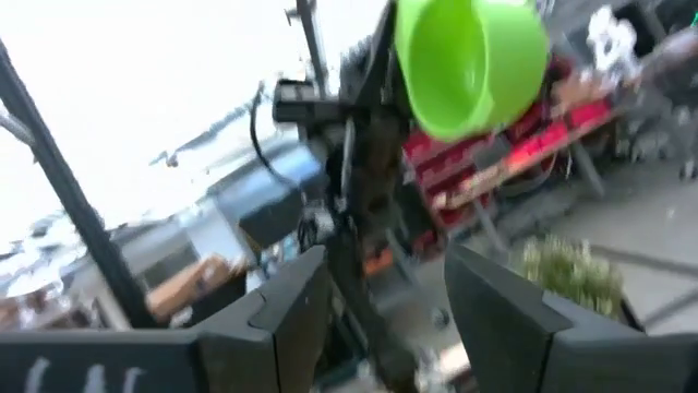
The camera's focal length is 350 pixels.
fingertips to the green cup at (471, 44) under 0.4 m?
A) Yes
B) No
A
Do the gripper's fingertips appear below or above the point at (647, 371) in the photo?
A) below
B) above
B
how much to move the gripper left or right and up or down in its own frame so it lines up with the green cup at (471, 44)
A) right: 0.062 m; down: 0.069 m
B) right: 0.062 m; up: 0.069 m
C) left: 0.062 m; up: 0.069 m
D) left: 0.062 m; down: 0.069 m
B
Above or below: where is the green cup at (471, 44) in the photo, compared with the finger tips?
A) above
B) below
A
